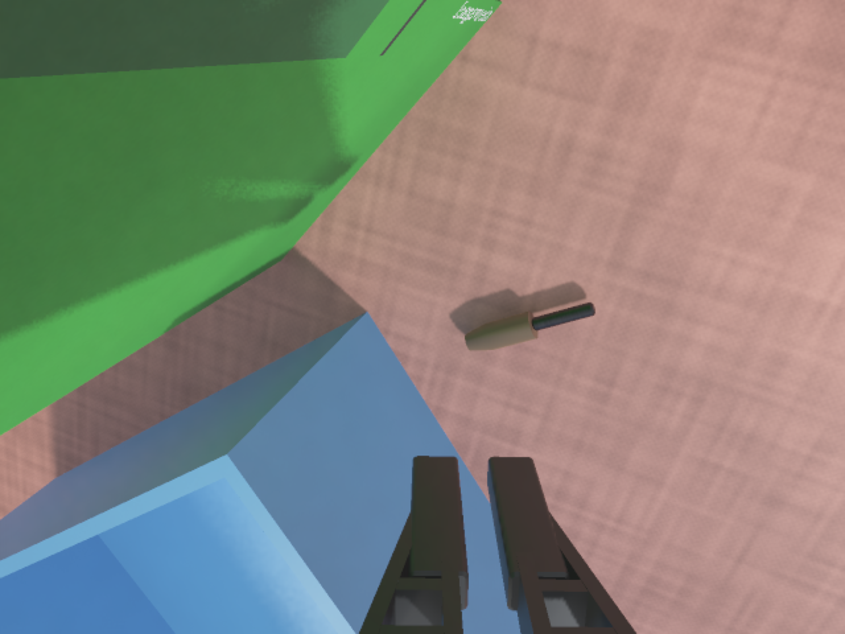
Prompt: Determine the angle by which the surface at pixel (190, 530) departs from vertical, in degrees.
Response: Approx. 90 degrees.

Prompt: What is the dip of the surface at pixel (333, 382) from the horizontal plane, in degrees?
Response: Approx. 90 degrees.

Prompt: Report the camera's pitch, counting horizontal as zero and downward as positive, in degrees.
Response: Approx. 62 degrees.

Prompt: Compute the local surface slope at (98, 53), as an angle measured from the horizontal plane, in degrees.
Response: Approx. 90 degrees.

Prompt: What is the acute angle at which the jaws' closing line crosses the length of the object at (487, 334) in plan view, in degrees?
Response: Approx. 24 degrees.

